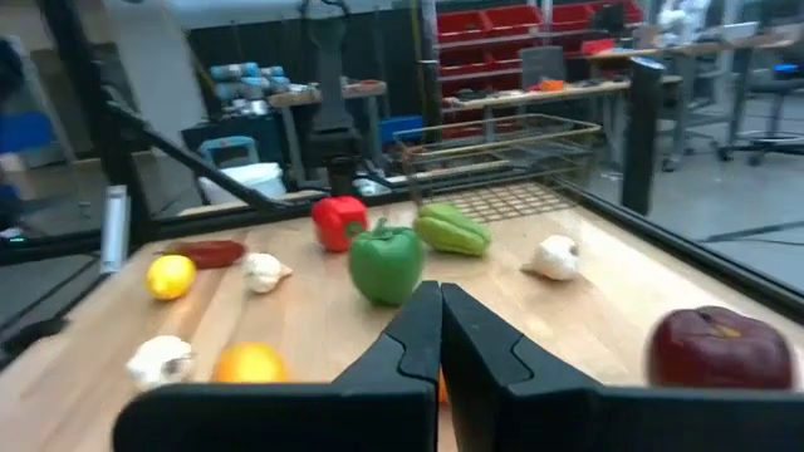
Prompt: What size is the green pepper near (447, 230) along its longest edge? Report lengths in meters.
Response: approximately 0.096 meters

Prompt: Which is at a greater distance from the camera, the white garlic bulb near (554, 261) or the red pepper near (339, 212)?
Response: the red pepper

Prompt: Ignore everything else; how wide is the green pepper near (447, 230)? Report lengths in meters.
Response: approximately 0.054 meters

Prompt: how wide the red pepper near (339, 212) is? Report lengths in meters.
Response: approximately 0.071 meters

